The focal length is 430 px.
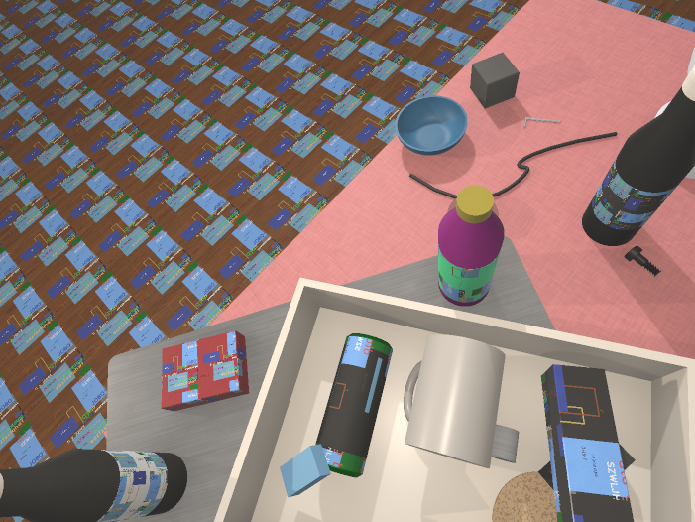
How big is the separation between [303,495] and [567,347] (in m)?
0.305

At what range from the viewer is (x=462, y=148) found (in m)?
0.603

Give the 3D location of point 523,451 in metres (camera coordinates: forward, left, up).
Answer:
(0.434, -0.176, -0.189)

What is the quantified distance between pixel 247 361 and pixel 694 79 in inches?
19.99

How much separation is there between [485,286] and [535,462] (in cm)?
17.9

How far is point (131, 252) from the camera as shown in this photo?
1.785m

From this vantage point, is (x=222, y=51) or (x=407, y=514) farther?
(x=222, y=51)

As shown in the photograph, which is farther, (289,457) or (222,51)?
(222,51)

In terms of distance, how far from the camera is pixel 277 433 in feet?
1.572

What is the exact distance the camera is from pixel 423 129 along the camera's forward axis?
62.5 cm

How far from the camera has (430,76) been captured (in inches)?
74.25

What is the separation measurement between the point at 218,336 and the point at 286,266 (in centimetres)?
12.3

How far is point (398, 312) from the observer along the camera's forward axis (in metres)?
0.466

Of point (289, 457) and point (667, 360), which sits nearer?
point (667, 360)

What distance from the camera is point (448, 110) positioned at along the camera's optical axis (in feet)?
2.013

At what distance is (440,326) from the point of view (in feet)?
1.549

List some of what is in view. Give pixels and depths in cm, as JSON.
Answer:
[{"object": "block", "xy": [304, 470], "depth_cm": 40.9}, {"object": "bowl", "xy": [431, 125], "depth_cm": 62.5}, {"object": "box", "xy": [204, 371], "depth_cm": 50.5}]

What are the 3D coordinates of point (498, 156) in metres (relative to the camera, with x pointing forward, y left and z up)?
(0.587, -0.207, 0.144)
